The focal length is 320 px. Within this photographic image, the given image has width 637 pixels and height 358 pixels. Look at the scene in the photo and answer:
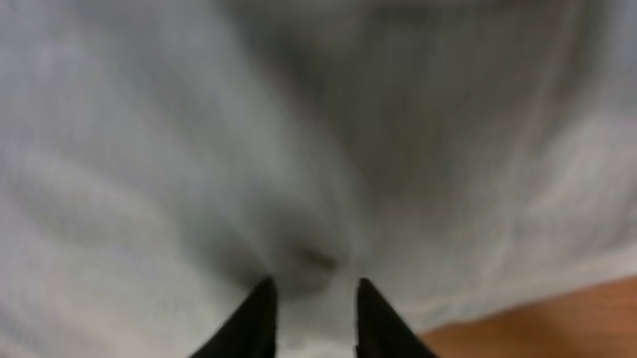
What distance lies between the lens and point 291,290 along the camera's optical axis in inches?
4.26

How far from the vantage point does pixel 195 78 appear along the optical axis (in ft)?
0.195

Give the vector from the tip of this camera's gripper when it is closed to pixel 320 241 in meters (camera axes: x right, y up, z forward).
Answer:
(0.001, 0.016, 0.000)

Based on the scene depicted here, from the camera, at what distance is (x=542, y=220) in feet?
0.359

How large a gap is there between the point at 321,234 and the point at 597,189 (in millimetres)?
92

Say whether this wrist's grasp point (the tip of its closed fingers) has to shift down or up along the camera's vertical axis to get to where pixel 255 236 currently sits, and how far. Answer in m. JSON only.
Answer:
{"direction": "up", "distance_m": 0.018}

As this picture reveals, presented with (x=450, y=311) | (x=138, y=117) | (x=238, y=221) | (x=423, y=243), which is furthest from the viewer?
(x=450, y=311)

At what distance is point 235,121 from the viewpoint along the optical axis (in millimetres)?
66

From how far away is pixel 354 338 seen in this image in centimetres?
14.0

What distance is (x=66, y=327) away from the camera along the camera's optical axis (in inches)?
3.92

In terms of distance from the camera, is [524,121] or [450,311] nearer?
[524,121]

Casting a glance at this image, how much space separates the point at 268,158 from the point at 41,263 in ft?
0.212

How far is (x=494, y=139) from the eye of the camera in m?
0.083

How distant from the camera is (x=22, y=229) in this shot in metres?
0.073

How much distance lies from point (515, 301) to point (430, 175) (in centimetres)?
10.3

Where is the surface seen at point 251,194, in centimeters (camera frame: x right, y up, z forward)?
(-1.7, -0.4, 7.9)

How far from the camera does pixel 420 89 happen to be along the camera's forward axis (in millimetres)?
70

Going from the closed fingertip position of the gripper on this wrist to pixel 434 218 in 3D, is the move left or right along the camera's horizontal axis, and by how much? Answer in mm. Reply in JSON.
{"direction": "right", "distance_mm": 36}

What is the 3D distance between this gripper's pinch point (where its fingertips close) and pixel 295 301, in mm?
22

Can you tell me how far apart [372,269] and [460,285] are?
43 millimetres

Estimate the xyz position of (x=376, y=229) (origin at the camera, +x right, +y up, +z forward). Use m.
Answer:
(0.017, -0.015, 0.096)

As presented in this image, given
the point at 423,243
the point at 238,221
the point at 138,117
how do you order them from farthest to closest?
the point at 423,243 > the point at 238,221 > the point at 138,117

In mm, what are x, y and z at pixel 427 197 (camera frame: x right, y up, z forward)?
(31, -5, 92)

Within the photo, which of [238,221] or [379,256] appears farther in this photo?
[379,256]

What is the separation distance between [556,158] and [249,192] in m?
0.087

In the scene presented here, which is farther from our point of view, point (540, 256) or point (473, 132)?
point (540, 256)

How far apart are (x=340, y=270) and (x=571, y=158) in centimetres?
7.7
